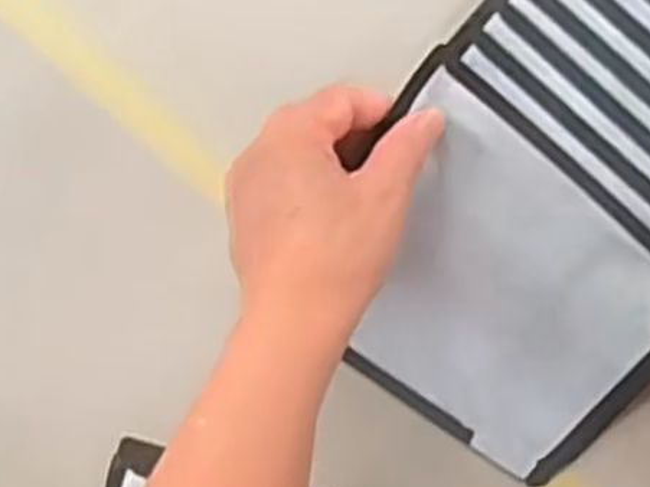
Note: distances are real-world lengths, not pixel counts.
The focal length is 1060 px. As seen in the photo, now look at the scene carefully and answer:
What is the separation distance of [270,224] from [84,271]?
186 mm

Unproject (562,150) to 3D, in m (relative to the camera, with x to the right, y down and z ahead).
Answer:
(0.107, -0.042, 0.464)

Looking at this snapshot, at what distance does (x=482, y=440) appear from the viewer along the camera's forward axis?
0.490 m

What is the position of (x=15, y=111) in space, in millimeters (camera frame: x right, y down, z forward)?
(-149, -65, 548)

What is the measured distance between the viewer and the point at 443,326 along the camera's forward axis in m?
0.486

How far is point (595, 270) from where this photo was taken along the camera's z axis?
464 millimetres

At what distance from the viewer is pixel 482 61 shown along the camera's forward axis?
47.2 centimetres

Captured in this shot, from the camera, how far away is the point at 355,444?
0.497 meters

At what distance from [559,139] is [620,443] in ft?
0.468

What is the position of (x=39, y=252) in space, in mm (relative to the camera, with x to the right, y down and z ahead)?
(-141, 5, 562)

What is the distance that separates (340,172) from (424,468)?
155 mm

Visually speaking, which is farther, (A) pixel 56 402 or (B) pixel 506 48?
(A) pixel 56 402

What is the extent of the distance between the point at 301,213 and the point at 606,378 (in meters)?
0.166

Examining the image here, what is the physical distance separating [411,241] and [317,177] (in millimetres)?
80

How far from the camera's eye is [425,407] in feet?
1.619

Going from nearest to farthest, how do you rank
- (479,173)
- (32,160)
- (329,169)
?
(329,169)
(479,173)
(32,160)

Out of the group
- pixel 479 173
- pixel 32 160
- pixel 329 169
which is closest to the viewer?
pixel 329 169

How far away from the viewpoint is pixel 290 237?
15.60 inches

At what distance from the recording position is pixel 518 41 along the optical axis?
0.469 metres

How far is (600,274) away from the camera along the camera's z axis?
46.3 centimetres

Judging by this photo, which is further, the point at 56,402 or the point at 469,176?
the point at 56,402

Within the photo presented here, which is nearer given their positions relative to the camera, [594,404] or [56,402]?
[594,404]

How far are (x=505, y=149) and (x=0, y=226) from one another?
0.855 ft
